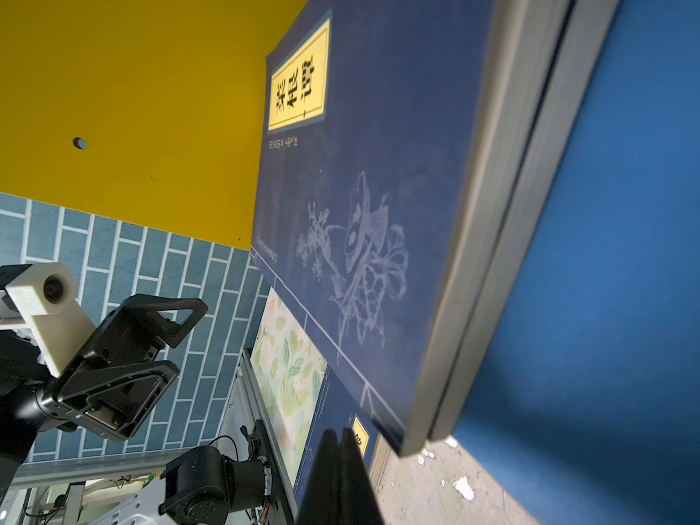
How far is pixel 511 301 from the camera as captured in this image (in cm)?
8.0

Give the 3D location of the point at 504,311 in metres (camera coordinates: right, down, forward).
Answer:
(0.041, 0.012, 0.080)

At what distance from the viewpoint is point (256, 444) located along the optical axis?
510mm

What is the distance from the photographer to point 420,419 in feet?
0.247

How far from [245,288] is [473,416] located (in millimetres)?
655

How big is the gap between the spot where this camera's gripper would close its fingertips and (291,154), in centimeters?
12.5

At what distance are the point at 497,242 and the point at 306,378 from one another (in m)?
0.417

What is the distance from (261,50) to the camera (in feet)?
0.645

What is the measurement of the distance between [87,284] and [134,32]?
21.11 inches

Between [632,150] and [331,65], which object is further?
[331,65]

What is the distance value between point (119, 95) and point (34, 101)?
0.126 ft

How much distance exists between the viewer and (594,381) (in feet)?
0.207

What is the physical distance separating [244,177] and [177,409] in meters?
0.697

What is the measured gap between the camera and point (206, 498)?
36.9cm

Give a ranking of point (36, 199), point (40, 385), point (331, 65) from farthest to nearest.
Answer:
point (40, 385)
point (36, 199)
point (331, 65)

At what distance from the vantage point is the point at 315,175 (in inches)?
4.98

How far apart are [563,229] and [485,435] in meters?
0.052

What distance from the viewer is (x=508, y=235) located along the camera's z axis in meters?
0.072

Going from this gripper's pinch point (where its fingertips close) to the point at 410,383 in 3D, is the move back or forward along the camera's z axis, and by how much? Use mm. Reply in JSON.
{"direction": "back", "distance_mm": 18}

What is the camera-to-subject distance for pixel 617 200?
0.066 meters

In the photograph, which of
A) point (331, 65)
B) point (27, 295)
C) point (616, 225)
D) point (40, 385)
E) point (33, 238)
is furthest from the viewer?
point (33, 238)

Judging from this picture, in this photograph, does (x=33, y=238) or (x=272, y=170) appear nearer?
(x=272, y=170)

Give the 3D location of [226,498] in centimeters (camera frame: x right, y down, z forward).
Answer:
(-17.3, 30.7, 39.0)

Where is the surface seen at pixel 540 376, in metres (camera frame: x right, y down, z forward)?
(0.044, 0.025, 0.071)

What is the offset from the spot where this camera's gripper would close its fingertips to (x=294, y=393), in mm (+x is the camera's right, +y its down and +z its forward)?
(-84, 142, 369)

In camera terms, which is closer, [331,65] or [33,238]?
[331,65]

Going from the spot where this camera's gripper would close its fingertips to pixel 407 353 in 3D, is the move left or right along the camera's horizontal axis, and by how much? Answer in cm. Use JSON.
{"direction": "right", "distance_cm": 2.1}
